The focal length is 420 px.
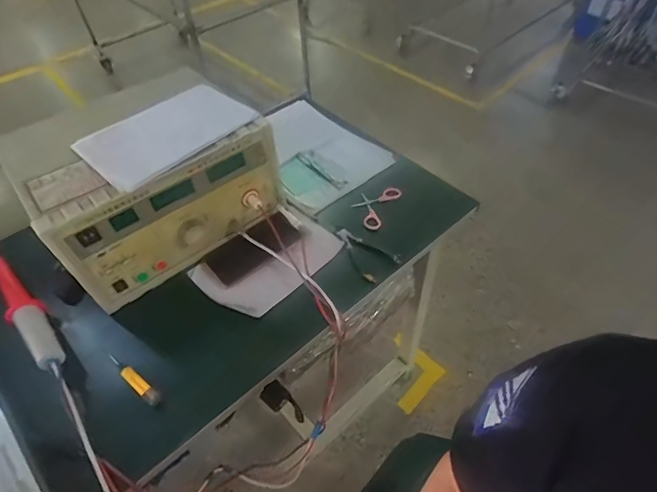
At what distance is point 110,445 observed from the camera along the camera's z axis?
0.701 meters

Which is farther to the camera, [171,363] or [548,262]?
[548,262]

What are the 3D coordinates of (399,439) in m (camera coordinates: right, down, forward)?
(0.217, 0.586, 1.259)

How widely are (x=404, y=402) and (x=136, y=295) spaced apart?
94.3 centimetres

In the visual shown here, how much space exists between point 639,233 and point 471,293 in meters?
0.590

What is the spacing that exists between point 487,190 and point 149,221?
49.70 inches

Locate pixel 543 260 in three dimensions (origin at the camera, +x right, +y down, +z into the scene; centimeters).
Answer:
(84.1, 5.9, 160.1)

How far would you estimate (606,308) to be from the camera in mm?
1631

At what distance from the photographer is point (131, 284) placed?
627 mm

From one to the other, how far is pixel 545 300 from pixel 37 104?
271.1cm

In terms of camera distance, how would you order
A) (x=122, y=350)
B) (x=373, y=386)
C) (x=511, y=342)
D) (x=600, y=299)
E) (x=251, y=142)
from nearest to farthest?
(x=251, y=142)
(x=122, y=350)
(x=373, y=386)
(x=511, y=342)
(x=600, y=299)

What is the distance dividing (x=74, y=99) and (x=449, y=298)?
219.3 centimetres

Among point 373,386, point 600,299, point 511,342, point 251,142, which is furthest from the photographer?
point 600,299

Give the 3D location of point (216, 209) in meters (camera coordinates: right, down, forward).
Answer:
(-0.170, -0.056, 0.652)

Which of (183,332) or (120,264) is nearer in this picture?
(120,264)

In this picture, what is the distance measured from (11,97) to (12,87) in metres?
0.054

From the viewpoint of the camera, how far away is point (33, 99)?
7.553 ft

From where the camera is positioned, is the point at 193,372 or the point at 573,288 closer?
the point at 193,372

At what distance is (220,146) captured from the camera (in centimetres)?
59.5

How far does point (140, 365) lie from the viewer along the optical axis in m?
0.749

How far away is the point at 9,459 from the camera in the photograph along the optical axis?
1.544ft

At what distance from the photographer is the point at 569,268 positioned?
5.182 feet

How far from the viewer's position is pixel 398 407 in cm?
129.0
